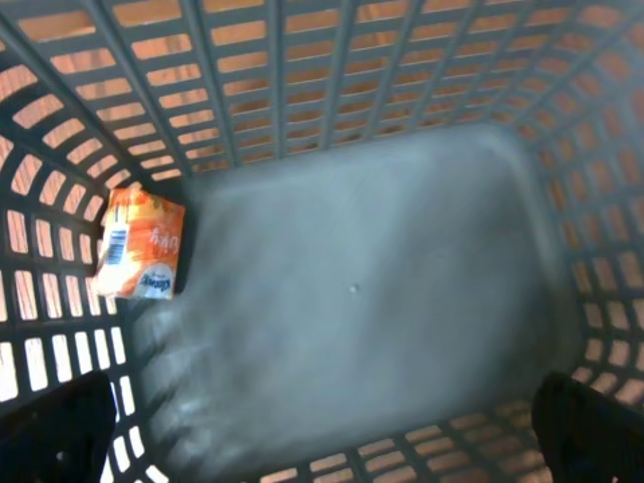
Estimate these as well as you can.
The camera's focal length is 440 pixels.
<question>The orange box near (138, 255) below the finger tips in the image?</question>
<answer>No.</answer>
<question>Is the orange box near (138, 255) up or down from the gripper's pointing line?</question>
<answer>Down.</answer>
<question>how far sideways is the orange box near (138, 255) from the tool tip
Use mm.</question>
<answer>127 millimetres left.</answer>
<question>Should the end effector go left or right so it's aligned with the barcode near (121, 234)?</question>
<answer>Left.</answer>
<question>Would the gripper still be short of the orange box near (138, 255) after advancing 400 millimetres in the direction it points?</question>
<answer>No.</answer>
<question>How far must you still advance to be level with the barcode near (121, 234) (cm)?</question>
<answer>20.0 centimetres.</answer>
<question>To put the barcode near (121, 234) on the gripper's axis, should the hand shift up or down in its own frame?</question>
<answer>Down.</answer>
